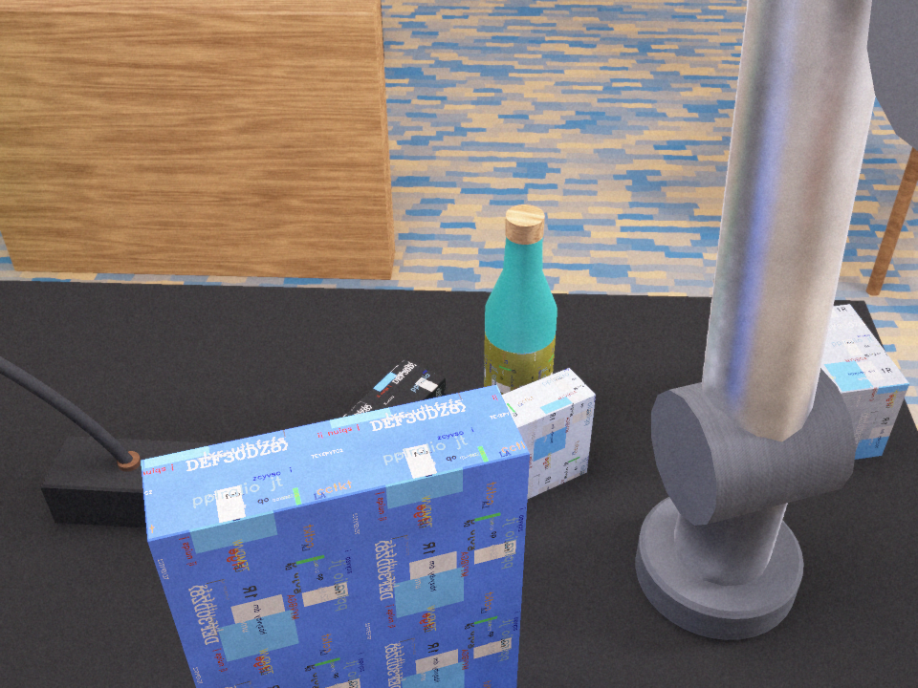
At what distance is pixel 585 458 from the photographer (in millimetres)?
875

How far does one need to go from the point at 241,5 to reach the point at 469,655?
1500 millimetres

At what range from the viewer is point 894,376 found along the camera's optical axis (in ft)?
2.79

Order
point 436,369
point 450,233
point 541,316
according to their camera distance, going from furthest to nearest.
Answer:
point 450,233
point 436,369
point 541,316

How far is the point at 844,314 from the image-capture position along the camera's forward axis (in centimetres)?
91.2

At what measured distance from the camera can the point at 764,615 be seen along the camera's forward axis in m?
0.74

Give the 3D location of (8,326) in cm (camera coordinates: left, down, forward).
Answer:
(46.6, -1.8, 104.7)

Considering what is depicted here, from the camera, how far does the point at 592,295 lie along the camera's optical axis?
1079mm

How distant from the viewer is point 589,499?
867mm

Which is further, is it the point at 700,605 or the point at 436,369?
the point at 436,369

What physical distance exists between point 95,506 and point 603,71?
2387 mm

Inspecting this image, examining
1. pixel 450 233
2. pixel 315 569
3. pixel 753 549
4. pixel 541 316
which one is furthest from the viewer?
pixel 450 233

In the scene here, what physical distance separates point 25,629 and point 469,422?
0.46 meters

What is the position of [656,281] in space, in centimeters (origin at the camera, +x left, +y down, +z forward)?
(-42.2, -13.4, 216.5)

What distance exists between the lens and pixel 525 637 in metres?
0.77

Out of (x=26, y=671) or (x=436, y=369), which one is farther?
(x=436, y=369)

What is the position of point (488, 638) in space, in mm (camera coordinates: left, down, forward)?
(-17, 175, 601)

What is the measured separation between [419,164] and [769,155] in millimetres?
2026

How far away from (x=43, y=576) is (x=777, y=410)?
57.8 centimetres

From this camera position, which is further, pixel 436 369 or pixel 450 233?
pixel 450 233

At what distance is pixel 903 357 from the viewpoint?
1975 mm

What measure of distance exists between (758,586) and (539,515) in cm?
18.7

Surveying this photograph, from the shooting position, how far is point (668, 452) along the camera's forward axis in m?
0.71
